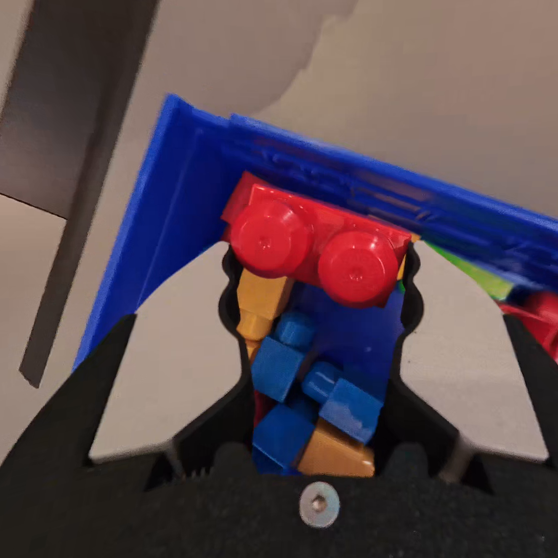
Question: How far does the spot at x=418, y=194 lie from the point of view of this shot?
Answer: 15.4cm

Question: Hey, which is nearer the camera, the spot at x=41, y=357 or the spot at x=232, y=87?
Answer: The spot at x=232, y=87

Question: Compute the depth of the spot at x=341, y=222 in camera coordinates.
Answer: 12.3cm

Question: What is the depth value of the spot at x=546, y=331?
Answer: 18.2cm

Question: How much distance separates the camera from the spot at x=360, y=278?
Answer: 10.9cm

